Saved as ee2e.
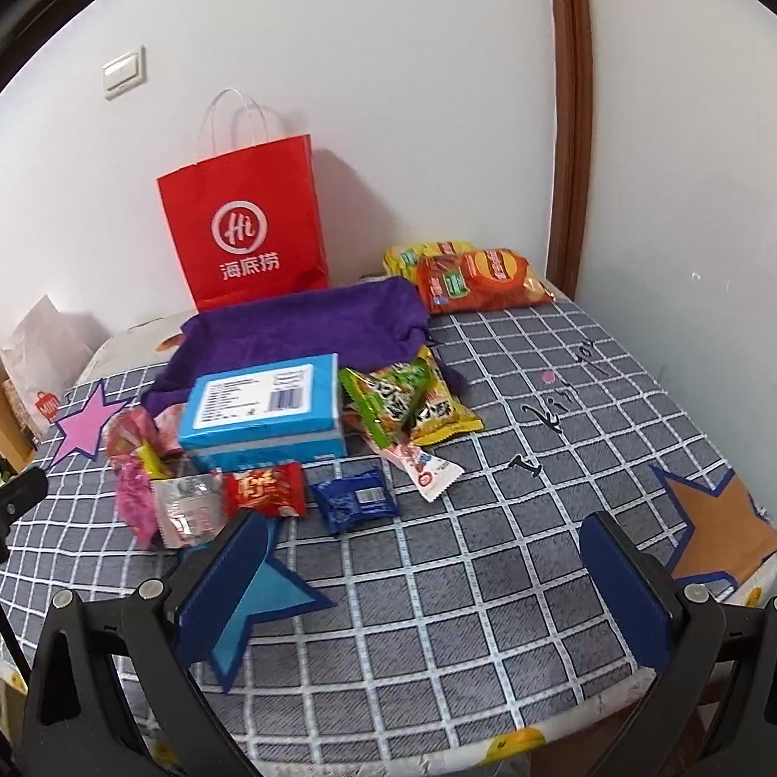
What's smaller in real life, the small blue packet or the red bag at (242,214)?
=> The small blue packet.
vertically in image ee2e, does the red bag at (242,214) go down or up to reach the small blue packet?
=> Down.
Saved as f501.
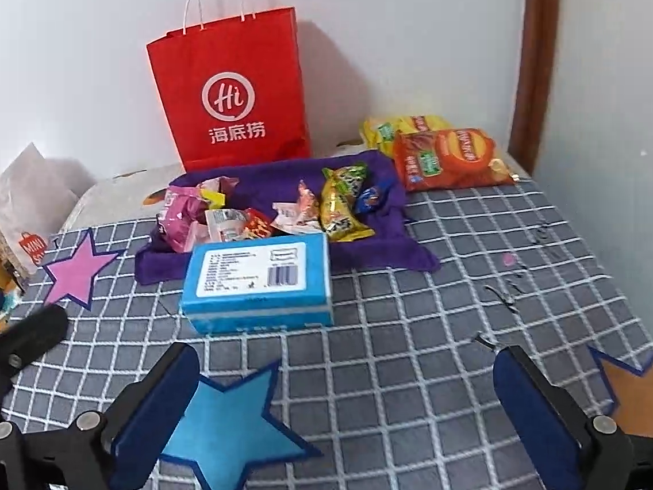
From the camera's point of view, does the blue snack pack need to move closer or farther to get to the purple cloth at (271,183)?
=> Farther.
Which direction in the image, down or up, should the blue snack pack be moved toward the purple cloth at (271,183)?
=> Up.
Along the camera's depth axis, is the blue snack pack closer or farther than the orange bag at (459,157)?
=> Closer.
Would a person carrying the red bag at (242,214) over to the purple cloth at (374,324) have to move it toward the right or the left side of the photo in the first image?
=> Right.
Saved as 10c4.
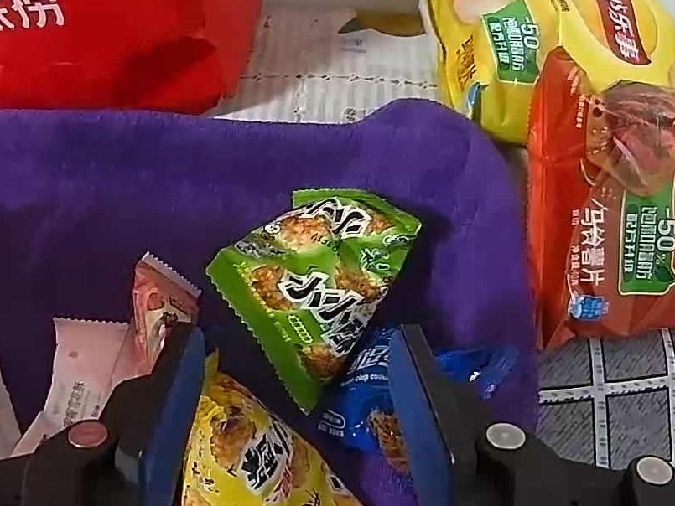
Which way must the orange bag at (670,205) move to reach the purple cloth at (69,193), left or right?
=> Left.
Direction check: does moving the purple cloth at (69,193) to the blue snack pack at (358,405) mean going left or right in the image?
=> Right.
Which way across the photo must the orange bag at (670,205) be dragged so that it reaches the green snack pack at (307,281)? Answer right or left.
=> Left.
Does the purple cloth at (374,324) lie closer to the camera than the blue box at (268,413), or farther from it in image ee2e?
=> Farther.
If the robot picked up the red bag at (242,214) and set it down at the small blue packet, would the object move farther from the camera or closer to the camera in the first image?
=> Closer.
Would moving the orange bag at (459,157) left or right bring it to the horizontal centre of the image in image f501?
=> Left.
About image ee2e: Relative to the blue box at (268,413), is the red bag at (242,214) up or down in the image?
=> Up.
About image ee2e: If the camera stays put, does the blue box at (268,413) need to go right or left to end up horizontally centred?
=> Right.
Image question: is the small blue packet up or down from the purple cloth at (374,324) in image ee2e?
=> Down.
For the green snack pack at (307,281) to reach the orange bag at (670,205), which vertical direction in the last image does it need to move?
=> Up.
